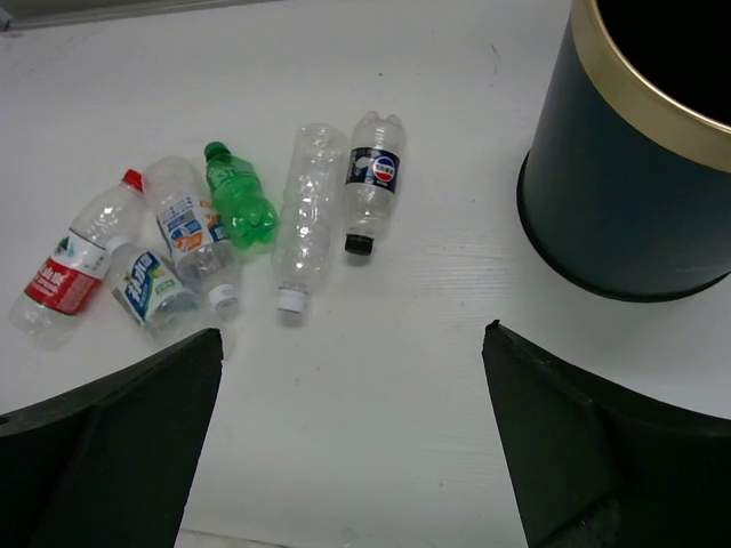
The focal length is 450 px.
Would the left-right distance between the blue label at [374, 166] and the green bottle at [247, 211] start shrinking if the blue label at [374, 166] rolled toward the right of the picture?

no

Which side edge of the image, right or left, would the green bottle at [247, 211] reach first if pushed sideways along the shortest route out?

left

